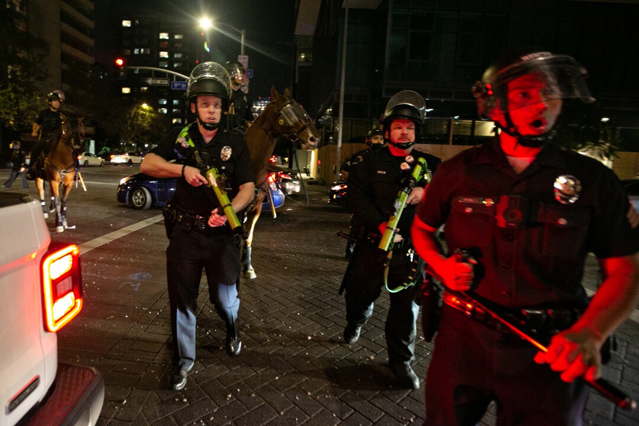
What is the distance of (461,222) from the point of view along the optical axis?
5.62ft

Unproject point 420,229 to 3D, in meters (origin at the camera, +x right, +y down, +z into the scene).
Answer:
(0.48, 0.08, 1.99)

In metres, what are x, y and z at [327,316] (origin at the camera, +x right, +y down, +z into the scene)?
(0.09, 1.16, 4.70)

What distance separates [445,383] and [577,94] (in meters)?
1.27

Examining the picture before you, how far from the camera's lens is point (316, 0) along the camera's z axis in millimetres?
38062

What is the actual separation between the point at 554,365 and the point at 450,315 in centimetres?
50

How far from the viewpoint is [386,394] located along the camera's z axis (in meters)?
3.13

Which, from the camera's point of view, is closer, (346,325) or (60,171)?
(346,325)

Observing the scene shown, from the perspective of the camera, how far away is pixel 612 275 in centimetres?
149

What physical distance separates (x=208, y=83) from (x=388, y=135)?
4.86 feet

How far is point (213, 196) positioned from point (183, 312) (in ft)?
2.90

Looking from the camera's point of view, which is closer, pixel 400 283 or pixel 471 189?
pixel 471 189

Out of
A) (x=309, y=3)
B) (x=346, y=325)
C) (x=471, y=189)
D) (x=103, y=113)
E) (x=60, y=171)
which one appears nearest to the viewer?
(x=471, y=189)

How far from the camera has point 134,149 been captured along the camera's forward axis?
72375 millimetres

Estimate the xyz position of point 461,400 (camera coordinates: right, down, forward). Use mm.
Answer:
(575, 763, 1693)

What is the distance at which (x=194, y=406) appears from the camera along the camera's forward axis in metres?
2.88

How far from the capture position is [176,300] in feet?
10.1

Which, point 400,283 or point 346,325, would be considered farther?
point 346,325

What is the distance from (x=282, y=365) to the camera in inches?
139

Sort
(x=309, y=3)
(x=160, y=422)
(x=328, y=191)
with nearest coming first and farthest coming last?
(x=160, y=422) → (x=328, y=191) → (x=309, y=3)

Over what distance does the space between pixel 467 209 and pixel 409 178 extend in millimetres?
1491

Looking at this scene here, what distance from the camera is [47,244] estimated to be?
1639mm

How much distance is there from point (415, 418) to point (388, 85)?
76.7 ft
